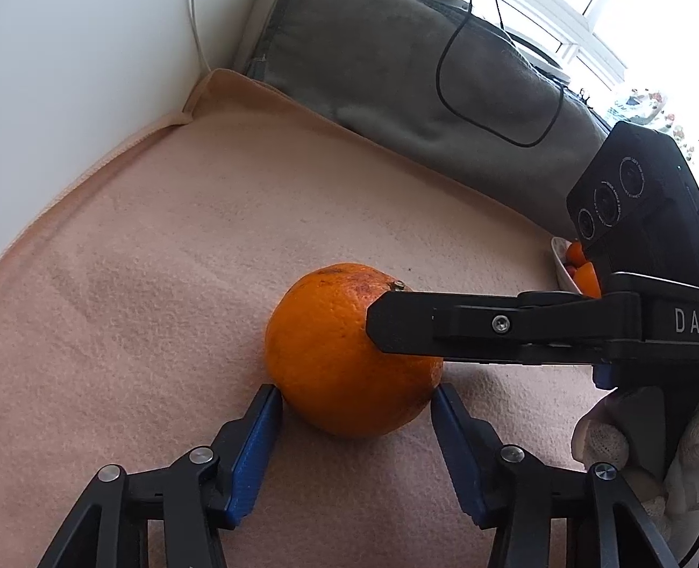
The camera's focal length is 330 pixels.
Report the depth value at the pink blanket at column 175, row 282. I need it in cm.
14 cm
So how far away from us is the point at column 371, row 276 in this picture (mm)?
124 mm
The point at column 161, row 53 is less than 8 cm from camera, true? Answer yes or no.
no
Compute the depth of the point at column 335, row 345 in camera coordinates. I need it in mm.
102 mm
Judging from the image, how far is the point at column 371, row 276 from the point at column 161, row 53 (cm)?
23 cm
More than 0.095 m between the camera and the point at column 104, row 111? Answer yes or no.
yes
